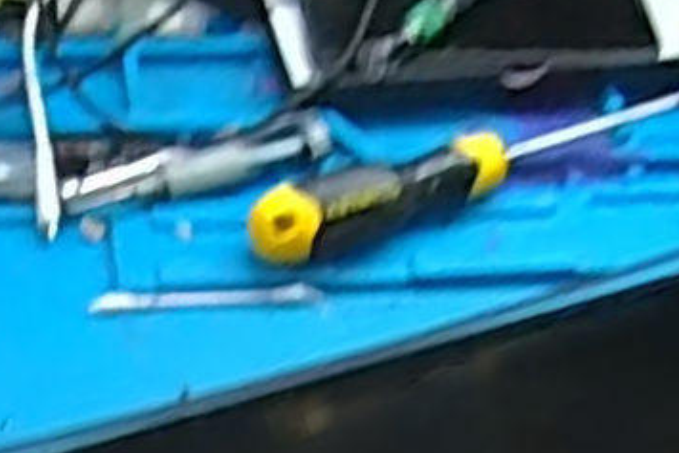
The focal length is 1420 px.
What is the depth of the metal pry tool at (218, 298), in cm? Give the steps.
Edges: (89, 305), (321, 292)
Real span parallel to the image plane ≈ 8.5 cm
Span in the image = √((321 - 89)² + (305 - 292)²) = 232 px
Distance from the camera = focal length · real span / span in the image = 1420 · 8.5 / 232 = 52.0 cm
